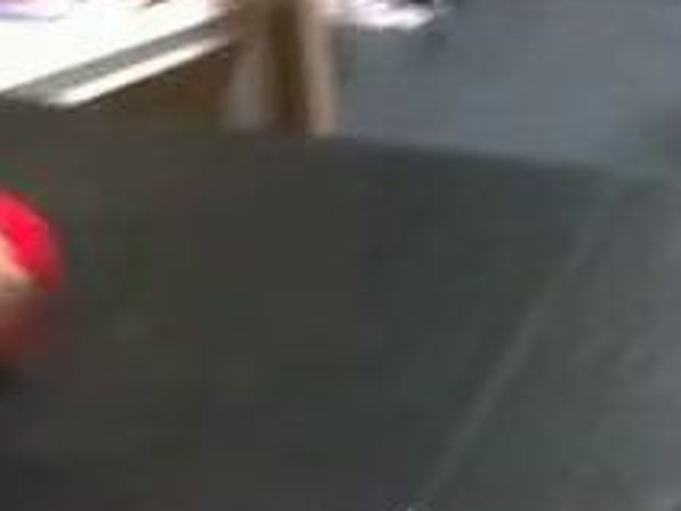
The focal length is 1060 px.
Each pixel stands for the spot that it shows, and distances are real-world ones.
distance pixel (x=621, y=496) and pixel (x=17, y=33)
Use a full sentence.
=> The actual distance between pixel (x=621, y=496) and pixel (x=17, y=33) is close to 86.6 centimetres.
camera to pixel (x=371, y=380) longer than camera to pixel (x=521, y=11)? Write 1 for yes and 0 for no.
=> 0
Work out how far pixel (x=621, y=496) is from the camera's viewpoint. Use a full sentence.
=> From the lens, pixel (x=621, y=496) is about 36.1 centimetres away.
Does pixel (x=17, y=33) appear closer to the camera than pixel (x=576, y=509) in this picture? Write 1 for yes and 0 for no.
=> 0
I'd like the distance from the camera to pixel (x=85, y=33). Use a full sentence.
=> Pixel (x=85, y=33) lies at roughly 109.5 centimetres from the camera.
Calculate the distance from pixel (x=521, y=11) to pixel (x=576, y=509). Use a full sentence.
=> The distance of pixel (x=521, y=11) from pixel (x=576, y=509) is about 482.9 centimetres.
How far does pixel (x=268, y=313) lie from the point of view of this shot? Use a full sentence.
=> The estimated depth of pixel (x=268, y=313) from the camera is 50.8 centimetres.
